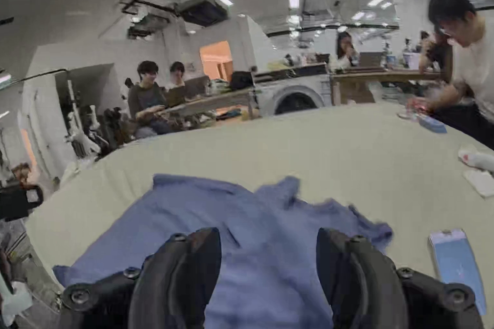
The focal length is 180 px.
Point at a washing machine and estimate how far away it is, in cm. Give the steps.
Pixel: (297, 88)
Edges: (254, 96), (330, 83)
Size in the image = √((330 - 254)² + (96 - 83)²) = 77 px
True size ≈ 60.8 cm
Distance = focal length × true size / size in the image = 180 × 60.8 / 77 = 142.1 cm
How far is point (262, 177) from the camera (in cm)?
45.5
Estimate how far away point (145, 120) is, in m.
1.66
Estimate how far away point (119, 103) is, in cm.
390.1
